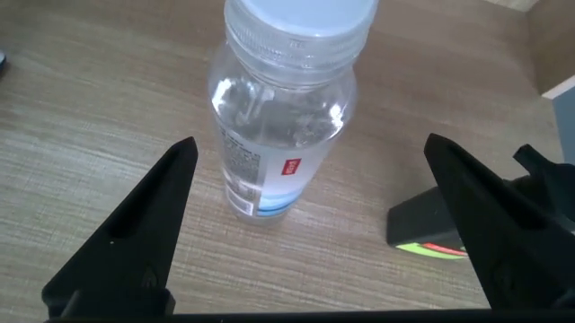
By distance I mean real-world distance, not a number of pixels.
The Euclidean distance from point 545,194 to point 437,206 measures 60mm.
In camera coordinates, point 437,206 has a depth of 192mm.
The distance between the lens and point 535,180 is 146mm.
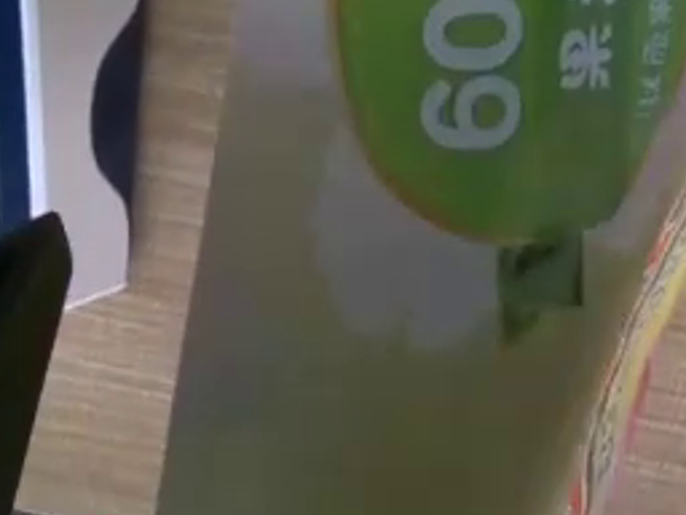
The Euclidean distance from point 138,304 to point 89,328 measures 18mm.
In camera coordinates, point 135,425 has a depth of 279mm.
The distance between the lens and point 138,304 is 268mm.
